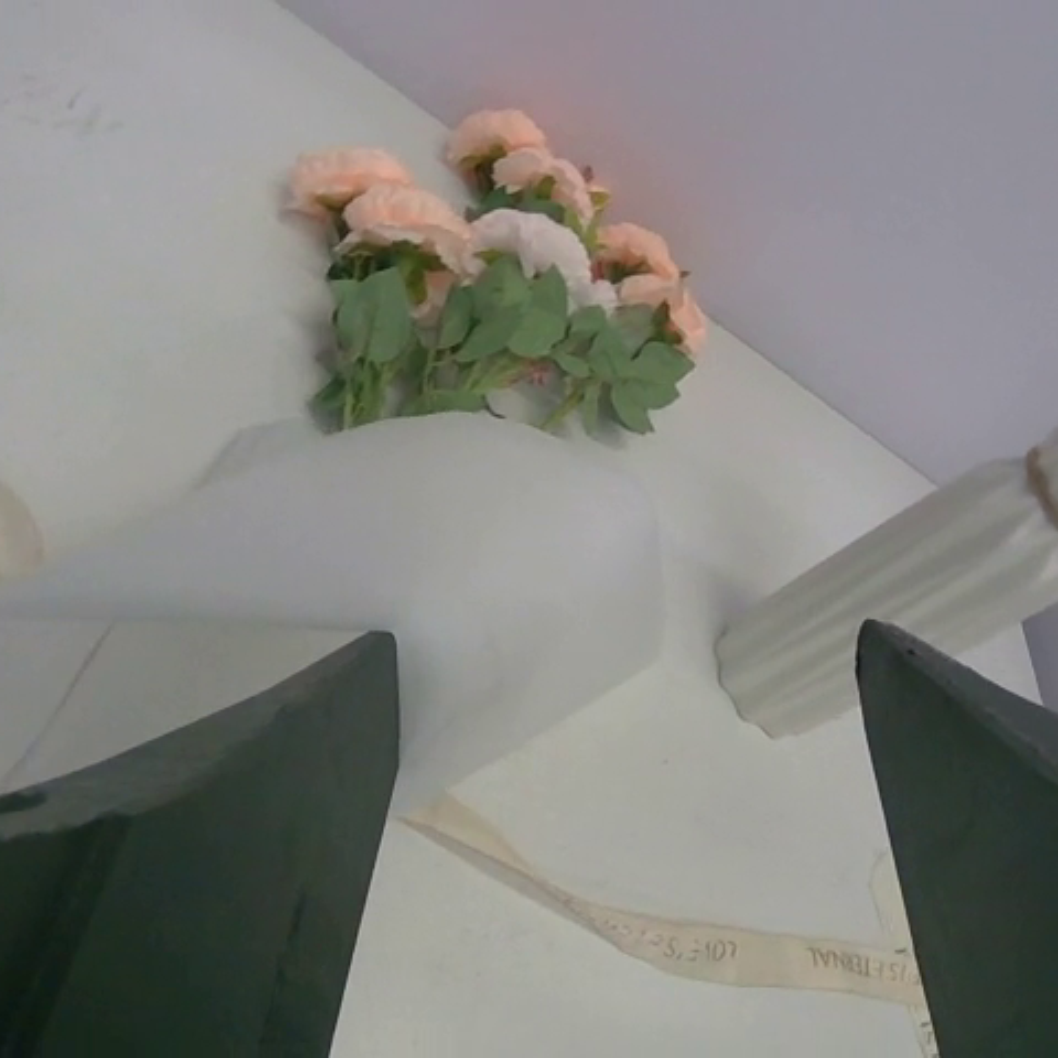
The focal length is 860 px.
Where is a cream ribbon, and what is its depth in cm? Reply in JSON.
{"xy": [1, 541], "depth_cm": 31.0}
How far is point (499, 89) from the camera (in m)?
0.63
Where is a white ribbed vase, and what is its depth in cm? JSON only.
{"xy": [988, 549], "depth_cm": 40.6}
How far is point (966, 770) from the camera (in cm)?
10.1
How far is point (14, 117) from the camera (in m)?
0.41
